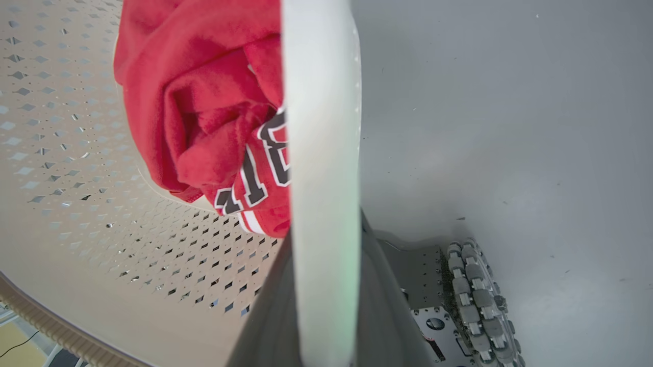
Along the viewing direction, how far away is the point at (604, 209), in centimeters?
About 33.9 cm.

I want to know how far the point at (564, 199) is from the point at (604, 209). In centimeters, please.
About 5.4 cm.

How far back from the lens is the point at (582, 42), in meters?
About 0.293 m.

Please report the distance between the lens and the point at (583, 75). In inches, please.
About 12.0 in.

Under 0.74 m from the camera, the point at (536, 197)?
Yes.

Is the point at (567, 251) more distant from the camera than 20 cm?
Yes.

